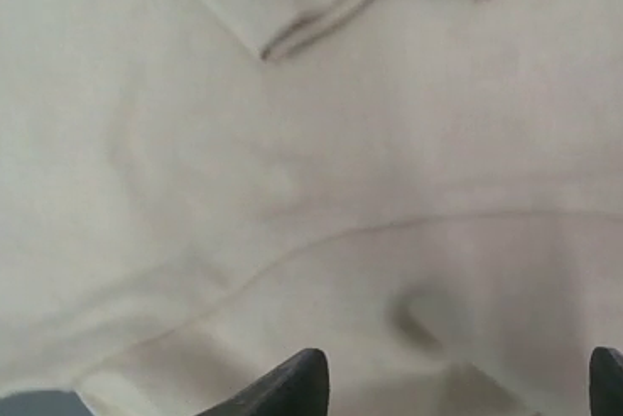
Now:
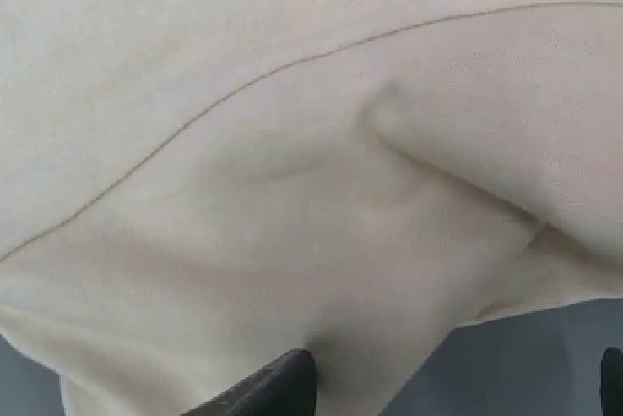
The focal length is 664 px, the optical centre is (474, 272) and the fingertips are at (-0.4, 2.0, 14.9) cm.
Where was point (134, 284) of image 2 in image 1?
[200, 404]
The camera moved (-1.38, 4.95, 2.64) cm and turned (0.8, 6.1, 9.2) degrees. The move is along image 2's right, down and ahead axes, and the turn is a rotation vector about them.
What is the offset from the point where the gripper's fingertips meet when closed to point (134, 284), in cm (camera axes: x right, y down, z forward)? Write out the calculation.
Same point in image 1: (200, 404)
Lens distortion: small
Without the rotation = (200, 404) rotated by (-0.8, -6.1, -9.2) degrees = (140, 471)
Disparity in y = 471 - 284 = 187 px
Pixels from centre = 471 - 272 = 199 px
Depth = (focal length * move down - pixels from centre * move ahead) / disparity = (664 * 4.95 - 199 * 2.64) / 187 = (3286.8 - 525.36) / 187 = 2761.44 / 187 = 14.8 cm
Right of the camera = (x - centre x) * depth / focal length = (134 - 474) * 14.8 / 664 = -7.6 cm
Down from the camera = (y - centre y) * depth / focal length = (284 - 272) * 14.8 / 664 = 0.3 cm
Offset = (right, down, depth) - fingertips = (-7.6, 0.3, 14.8) - (-0.4, 2.0, 14.9) = (-7.2, -1.7, -0.1) cm
Between the fingers? no
